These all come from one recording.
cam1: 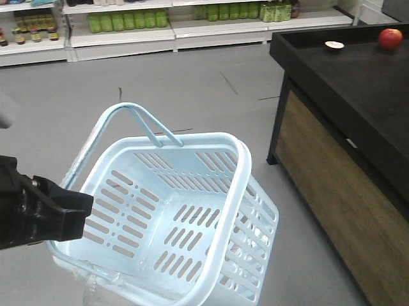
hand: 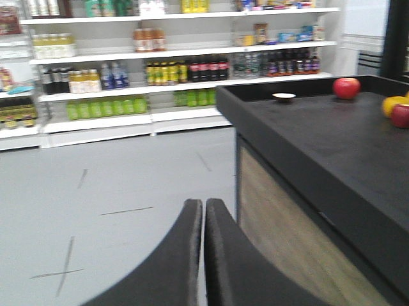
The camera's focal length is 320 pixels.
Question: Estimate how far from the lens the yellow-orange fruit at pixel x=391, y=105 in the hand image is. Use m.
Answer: 1.05 meters

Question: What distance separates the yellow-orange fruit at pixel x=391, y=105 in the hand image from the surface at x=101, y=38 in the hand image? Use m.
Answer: 2.62 meters

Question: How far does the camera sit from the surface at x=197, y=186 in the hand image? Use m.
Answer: 2.09 meters

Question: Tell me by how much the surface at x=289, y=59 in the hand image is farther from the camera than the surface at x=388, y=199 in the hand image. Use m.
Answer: 2.60 meters

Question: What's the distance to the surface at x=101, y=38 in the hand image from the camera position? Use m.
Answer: 2.98 meters

